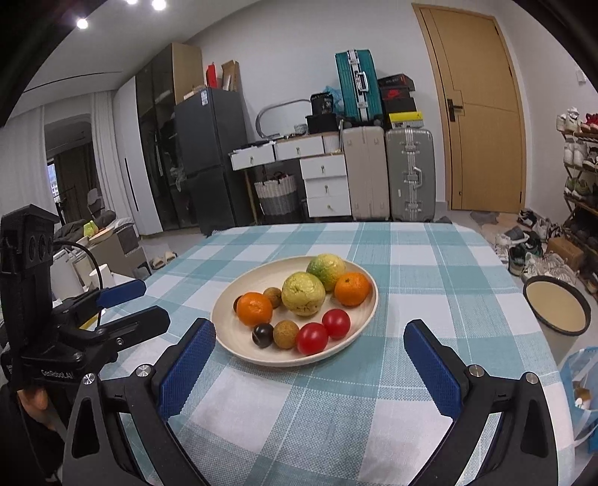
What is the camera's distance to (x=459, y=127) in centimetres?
148.0

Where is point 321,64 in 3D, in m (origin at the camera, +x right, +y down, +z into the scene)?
(0.107, -1.759, 1.524)

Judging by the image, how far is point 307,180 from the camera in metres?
1.711

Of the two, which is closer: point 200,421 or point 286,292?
point 200,421

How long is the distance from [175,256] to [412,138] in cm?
210.8

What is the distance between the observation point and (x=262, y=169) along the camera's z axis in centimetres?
211.0

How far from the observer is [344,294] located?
252 mm

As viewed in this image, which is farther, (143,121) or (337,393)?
(143,121)

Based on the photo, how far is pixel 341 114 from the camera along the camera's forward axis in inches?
59.87

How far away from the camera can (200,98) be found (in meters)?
1.525

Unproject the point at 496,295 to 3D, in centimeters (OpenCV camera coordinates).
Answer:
(24.4, 4.7, 22.3)

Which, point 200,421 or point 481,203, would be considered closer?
point 200,421

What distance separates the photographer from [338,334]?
210 mm

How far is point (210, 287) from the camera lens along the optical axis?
36.3 centimetres

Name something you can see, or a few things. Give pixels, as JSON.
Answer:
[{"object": "cream plate", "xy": [239, 348]}, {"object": "bin", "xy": [557, 308]}]

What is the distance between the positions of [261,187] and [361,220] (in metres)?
0.860

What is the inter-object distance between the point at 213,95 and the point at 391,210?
72.92 inches

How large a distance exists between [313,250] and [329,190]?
4.519ft
